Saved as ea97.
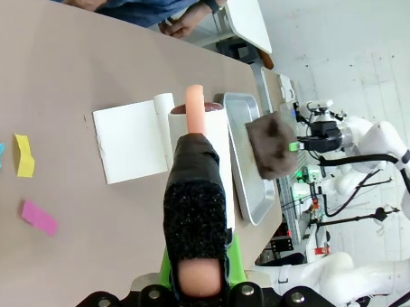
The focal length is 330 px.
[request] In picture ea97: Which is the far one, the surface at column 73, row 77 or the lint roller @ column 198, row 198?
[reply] The surface at column 73, row 77 is the farther one.
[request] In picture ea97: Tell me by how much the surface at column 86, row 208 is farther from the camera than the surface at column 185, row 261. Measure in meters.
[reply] Roughly 0.298 metres.
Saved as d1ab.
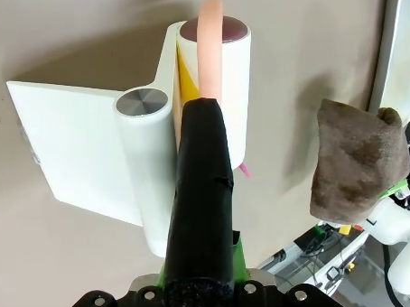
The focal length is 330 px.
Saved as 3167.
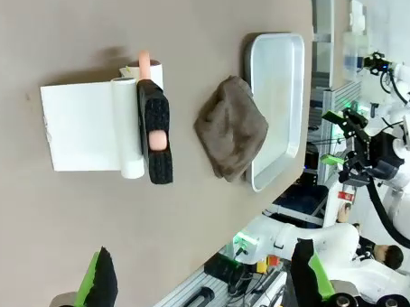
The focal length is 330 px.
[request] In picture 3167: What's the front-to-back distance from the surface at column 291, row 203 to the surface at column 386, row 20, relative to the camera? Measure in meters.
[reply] by 0.414 metres
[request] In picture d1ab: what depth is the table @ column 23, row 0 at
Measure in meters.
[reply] Depth: 0.151 metres.
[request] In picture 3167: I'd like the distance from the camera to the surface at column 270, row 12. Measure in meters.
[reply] Maybe 0.706 metres.
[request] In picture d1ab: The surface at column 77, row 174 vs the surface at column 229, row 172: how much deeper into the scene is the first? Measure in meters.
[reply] Approximately 0.077 metres.
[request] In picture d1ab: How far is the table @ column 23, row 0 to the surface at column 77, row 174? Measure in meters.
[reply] Straight line: 0.112 metres.
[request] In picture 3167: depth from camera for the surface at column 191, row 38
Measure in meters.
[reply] 0.510 metres.
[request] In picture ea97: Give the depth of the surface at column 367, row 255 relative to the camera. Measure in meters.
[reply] Approximately 3.464 metres.
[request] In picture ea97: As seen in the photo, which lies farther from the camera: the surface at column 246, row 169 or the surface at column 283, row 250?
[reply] The surface at column 283, row 250 is farther.
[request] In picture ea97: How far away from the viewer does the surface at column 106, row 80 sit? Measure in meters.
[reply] The depth is 0.467 metres.
